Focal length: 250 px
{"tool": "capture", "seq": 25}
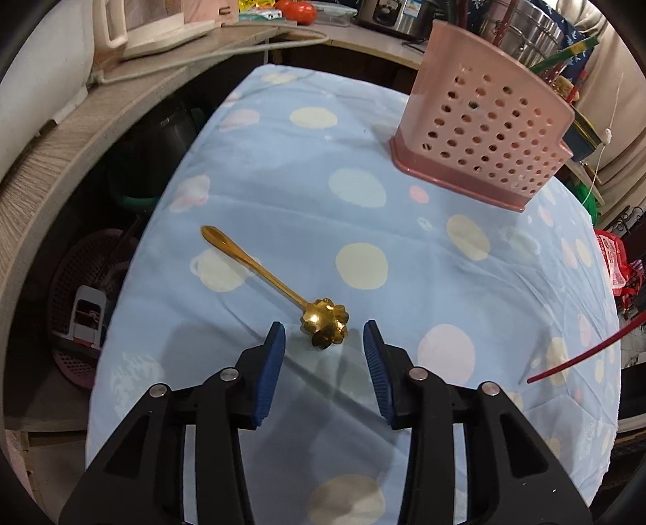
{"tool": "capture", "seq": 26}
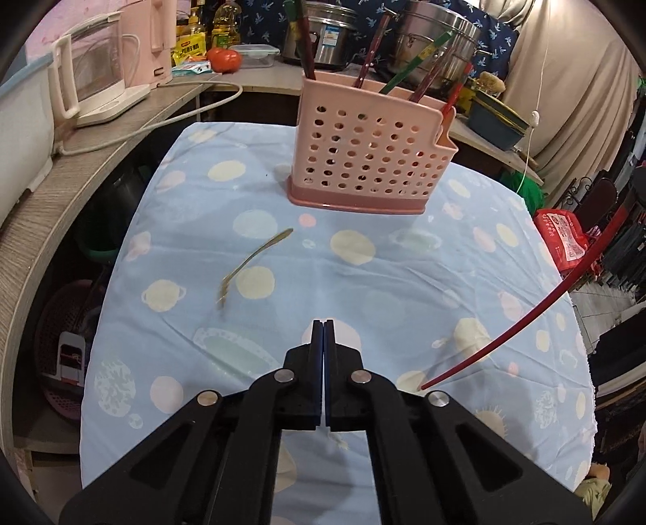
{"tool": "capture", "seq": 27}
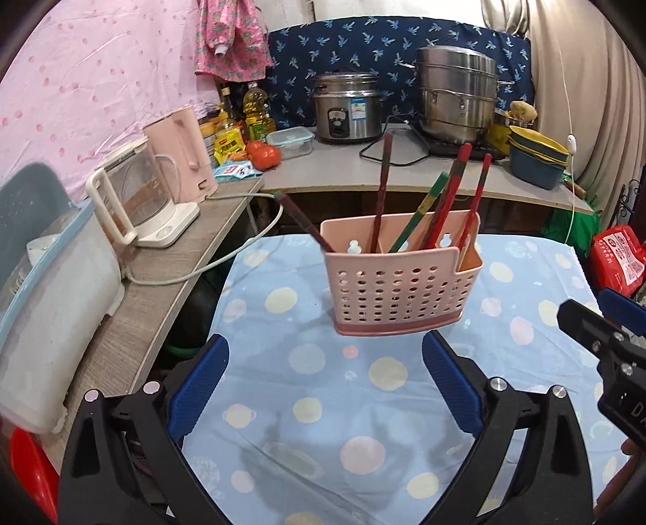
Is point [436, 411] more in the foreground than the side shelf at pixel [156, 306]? Yes.
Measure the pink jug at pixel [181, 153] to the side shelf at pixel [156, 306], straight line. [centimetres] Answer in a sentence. Between the pink jug at pixel [181, 153] and the side shelf at pixel [156, 306], the distance is 35.2 centimeters.
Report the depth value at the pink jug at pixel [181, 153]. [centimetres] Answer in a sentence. Along the camera's viewing axis, the pink jug at pixel [181, 153] is 46.0 centimeters out.
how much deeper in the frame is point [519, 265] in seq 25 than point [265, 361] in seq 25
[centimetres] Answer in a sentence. The front-to-back separation from point [265, 361] in seq 25 back to point [519, 265] in seq 25 is 9.6 centimeters.
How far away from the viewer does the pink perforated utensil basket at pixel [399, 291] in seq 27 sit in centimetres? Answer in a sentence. Measured from the camera, the pink perforated utensil basket at pixel [399, 291] in seq 27 is 25.9 centimeters away.
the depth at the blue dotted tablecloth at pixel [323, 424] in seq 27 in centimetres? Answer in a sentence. Along the camera's viewing axis, the blue dotted tablecloth at pixel [323, 424] in seq 27 is 23.9 centimeters out.
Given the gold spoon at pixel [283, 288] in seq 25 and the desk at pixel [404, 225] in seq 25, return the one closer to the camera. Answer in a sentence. Between the gold spoon at pixel [283, 288] in seq 25 and the desk at pixel [404, 225] in seq 25, the one more in the foreground is the gold spoon.
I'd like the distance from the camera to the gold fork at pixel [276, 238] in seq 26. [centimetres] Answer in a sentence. The distance between the lens and the gold fork at pixel [276, 238] in seq 26 is 24.6 centimeters.
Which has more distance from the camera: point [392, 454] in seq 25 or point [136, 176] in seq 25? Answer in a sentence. Depth comparison of point [136, 176] in seq 25 and point [392, 454] in seq 25: the farther is point [136, 176] in seq 25.
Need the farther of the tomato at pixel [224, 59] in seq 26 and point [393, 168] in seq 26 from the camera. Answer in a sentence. Between the tomato at pixel [224, 59] in seq 26 and point [393, 168] in seq 26, the object deeper in the scene is the tomato at pixel [224, 59] in seq 26.
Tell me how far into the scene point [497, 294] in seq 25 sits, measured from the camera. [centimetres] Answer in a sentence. Point [497, 294] in seq 25 sits 16.5 centimeters from the camera.
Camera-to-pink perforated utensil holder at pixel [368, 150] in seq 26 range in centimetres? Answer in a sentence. Looking through the camera, the pink perforated utensil holder at pixel [368, 150] in seq 26 is about 22.7 centimeters away.
